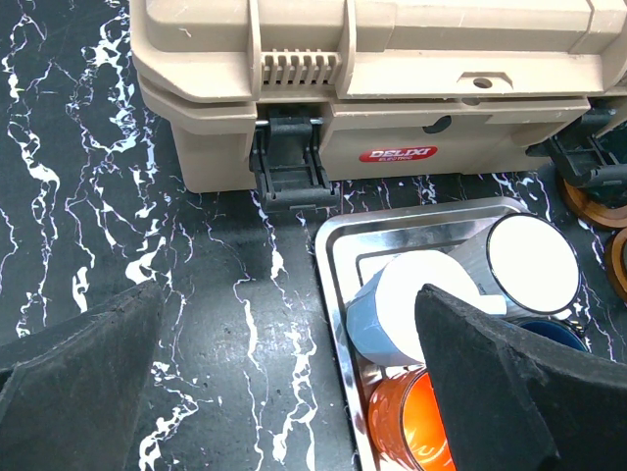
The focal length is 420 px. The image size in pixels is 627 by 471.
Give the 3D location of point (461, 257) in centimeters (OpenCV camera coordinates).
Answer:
(13.3, 2.0, 38.5)

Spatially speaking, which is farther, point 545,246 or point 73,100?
point 73,100

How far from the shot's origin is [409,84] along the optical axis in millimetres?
271

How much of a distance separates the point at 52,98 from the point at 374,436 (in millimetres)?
450

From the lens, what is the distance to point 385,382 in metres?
0.363

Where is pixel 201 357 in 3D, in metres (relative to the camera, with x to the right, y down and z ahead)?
(-0.098, 0.107, 0.365)

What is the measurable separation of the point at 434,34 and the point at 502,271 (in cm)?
19.0

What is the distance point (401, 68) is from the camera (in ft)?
0.887

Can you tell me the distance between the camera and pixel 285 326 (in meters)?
0.391

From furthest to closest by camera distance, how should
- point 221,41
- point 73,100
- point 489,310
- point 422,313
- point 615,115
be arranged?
1. point 73,100
2. point 615,115
3. point 489,310
4. point 221,41
5. point 422,313

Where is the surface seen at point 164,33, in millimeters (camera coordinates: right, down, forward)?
(-80, -107, 222)

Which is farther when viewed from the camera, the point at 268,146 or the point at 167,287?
the point at 167,287

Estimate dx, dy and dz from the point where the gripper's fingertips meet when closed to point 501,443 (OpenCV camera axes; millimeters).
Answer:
(51, 27, -54)

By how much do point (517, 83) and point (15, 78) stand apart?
1.527 ft

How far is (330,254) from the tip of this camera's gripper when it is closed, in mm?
274

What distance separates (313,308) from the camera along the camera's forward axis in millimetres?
403

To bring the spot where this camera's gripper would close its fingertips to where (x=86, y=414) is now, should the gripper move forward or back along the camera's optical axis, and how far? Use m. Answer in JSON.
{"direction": "back", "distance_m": 0.062}

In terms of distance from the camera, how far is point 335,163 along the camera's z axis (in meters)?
0.401

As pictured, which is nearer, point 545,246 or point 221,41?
point 221,41

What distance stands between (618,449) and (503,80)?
27.9 centimetres

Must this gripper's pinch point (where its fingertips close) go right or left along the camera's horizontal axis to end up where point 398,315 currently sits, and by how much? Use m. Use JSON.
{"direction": "right", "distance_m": 0.068}

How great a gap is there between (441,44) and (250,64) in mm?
127

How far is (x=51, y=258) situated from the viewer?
1.201ft

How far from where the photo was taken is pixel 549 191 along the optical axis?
515 millimetres

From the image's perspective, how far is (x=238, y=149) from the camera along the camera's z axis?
32.6 cm

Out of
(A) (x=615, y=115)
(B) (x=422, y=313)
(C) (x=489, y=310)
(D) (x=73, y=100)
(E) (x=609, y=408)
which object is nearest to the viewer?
(E) (x=609, y=408)

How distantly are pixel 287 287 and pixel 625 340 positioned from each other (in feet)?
1.219
